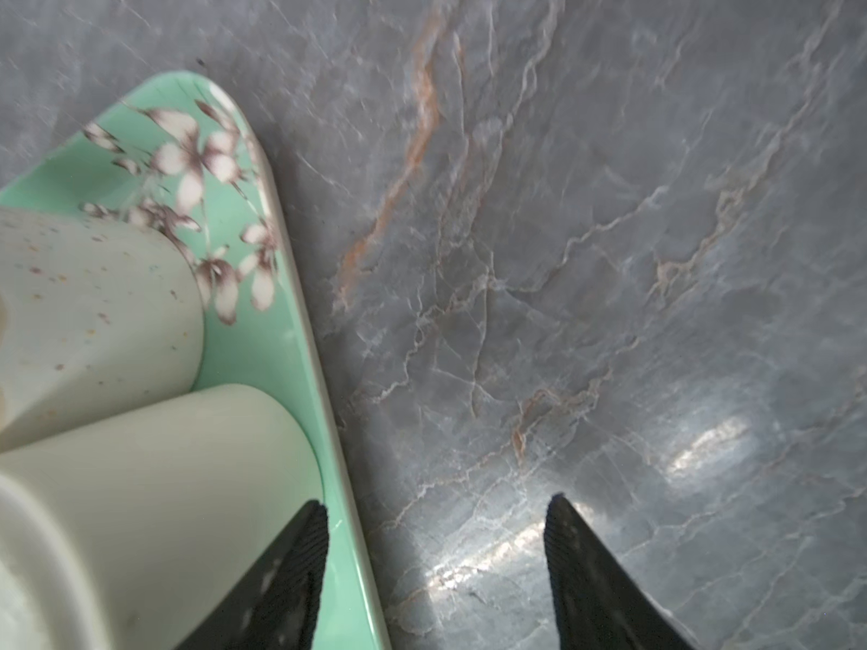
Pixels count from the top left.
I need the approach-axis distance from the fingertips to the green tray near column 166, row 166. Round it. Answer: roughly 12 centimetres
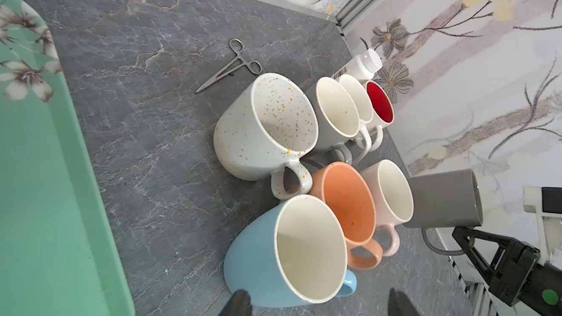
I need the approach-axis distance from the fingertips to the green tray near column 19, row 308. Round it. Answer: roughly 6 centimetres
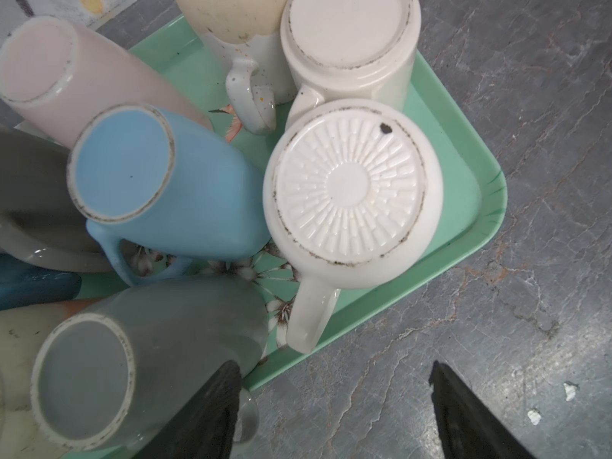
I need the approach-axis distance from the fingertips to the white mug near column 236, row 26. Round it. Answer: roughly 13 centimetres
